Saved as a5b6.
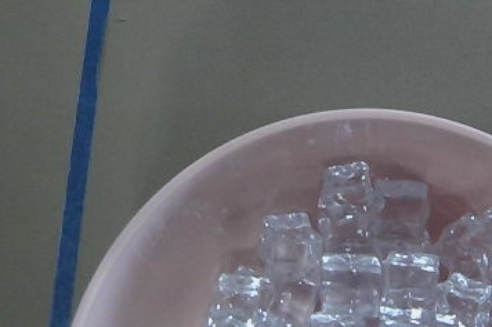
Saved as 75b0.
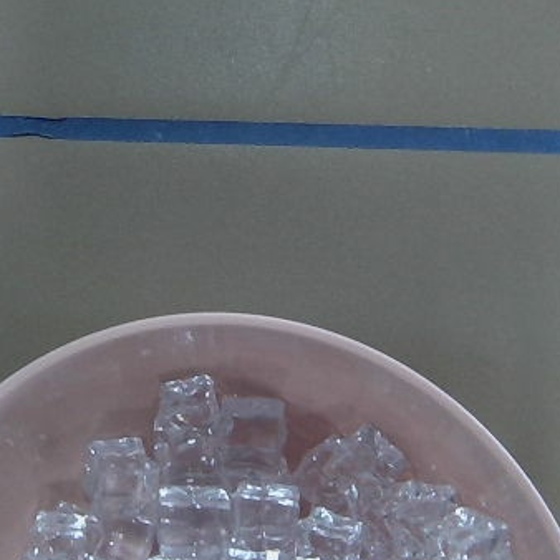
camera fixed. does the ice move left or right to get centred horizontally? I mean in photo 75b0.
Right.

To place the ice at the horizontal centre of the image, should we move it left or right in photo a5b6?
Left.

